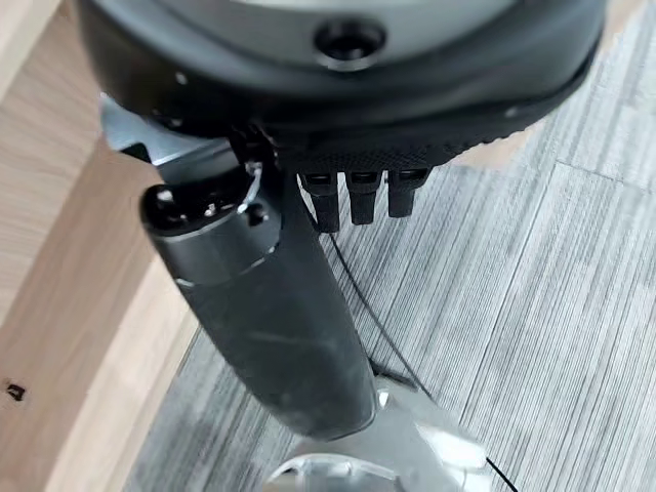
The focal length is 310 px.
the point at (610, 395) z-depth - 52 cm
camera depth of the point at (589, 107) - 59 cm
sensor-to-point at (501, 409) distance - 53 cm
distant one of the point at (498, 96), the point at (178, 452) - The point at (178, 452)
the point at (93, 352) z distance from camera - 54 cm
